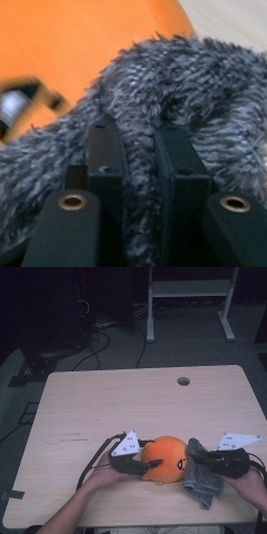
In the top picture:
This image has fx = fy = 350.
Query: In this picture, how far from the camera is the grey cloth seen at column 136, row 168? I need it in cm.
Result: 8.9 centimeters.
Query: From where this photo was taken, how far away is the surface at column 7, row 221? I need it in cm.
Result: It's 8.2 centimeters away.
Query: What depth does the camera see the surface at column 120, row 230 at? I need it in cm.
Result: Roughly 7.5 centimeters from the viewpoint.
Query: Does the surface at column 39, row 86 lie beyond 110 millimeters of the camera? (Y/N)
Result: Y.
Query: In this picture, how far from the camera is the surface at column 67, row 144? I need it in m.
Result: About 0.092 meters.
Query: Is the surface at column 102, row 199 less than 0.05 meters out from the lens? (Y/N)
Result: N.
